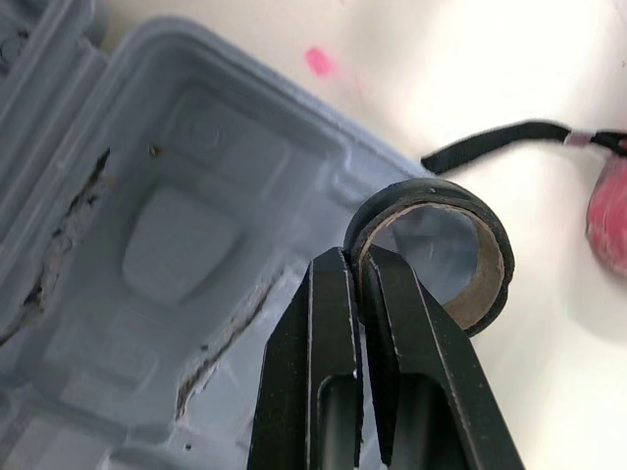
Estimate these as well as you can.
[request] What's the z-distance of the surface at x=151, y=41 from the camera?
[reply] 9.0 cm
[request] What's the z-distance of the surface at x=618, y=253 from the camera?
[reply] 12.4 cm
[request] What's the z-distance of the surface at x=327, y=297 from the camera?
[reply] 7.1 cm
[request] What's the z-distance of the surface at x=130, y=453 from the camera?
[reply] 10.9 cm
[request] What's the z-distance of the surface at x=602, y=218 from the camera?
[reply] 12.7 cm
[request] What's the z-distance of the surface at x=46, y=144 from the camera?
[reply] 8.8 cm
